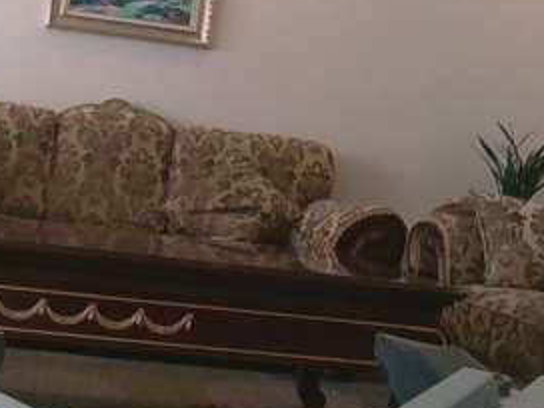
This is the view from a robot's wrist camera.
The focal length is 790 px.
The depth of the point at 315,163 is 367.5 cm.
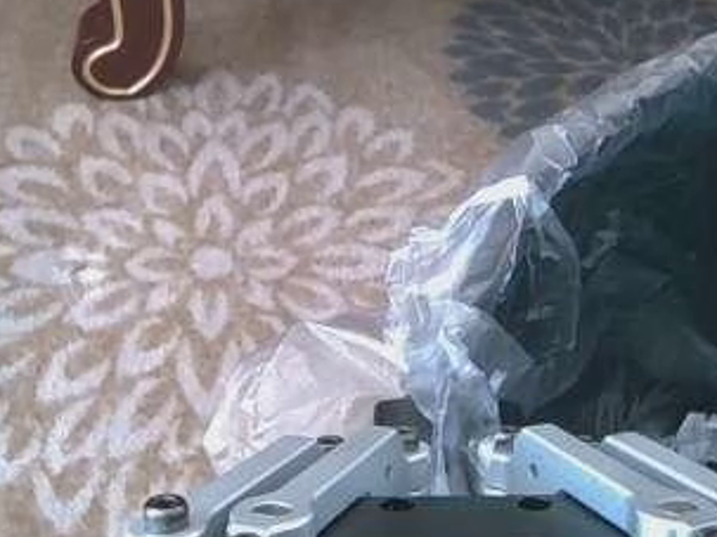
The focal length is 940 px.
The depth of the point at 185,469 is 61.2 cm.
